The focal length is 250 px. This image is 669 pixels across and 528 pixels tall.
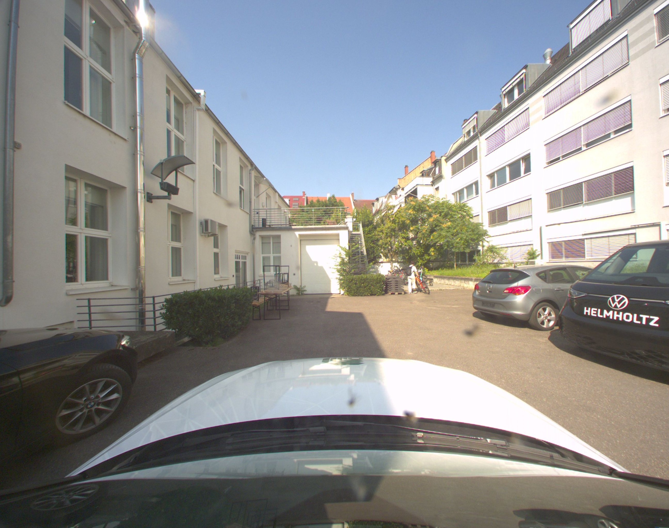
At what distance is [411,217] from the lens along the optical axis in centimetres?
2181

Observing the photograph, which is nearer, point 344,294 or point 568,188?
point 344,294

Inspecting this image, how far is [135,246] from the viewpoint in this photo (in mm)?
6321

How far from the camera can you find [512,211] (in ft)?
60.9

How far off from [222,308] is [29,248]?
3.16 metres

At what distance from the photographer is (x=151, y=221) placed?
692cm

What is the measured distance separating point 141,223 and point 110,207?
33.9 inches

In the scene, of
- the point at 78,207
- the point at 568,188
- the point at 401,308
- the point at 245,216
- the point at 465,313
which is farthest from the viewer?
the point at 568,188

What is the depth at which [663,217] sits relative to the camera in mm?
10567

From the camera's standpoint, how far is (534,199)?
652 inches

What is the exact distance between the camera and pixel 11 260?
152 inches

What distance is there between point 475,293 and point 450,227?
14.1 m

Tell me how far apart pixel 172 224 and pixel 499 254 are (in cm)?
2044

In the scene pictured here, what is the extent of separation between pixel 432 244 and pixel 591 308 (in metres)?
18.5

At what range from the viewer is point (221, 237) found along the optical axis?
11711 millimetres

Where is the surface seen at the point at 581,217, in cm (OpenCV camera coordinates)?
(1349, -245, 1394)

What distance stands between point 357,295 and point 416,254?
36.9 feet

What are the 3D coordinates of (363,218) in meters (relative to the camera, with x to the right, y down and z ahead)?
(2.51, -4.58, 26.14)

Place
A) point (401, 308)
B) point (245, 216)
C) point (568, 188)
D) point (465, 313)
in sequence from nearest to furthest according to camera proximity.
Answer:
point (465, 313), point (401, 308), point (245, 216), point (568, 188)

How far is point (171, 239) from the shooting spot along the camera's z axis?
8.62m

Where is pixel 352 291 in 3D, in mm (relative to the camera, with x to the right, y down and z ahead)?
(703, 1487, 12888)

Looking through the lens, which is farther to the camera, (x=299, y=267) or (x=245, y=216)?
(x=299, y=267)

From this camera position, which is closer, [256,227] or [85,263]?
[85,263]
